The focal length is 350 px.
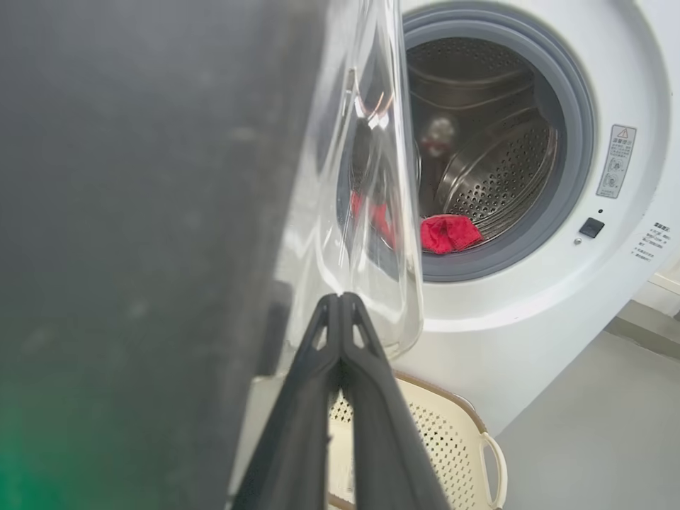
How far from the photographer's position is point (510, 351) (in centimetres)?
52.9

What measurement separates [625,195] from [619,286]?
119mm

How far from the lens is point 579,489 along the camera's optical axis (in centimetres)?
66.3

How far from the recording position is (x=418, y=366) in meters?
0.59

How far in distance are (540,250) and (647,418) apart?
32.50 inches

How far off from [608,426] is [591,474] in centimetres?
20.2

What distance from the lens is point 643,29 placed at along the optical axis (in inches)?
12.72

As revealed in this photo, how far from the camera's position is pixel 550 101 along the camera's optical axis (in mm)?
393

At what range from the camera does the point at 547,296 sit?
0.48m

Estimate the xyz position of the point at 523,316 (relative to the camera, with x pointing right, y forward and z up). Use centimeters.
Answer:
(26.2, 49.7, -8.8)

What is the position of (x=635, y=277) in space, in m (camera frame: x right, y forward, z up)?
(0.376, 0.433, -0.029)

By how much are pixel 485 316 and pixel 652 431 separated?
0.76m

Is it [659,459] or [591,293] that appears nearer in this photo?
[591,293]

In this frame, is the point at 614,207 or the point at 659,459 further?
the point at 659,459

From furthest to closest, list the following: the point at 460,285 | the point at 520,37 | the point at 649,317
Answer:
the point at 649,317 > the point at 460,285 > the point at 520,37

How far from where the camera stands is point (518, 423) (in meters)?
0.75

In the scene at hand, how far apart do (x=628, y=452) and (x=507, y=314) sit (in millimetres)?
620

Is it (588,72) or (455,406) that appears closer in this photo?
(588,72)

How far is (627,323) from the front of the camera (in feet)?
4.04

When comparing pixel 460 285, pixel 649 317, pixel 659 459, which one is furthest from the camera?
pixel 649 317

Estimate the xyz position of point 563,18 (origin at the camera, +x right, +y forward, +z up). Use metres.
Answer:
(0.231, 0.342, 0.245)

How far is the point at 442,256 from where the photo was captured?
0.55 meters

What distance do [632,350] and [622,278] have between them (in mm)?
1016
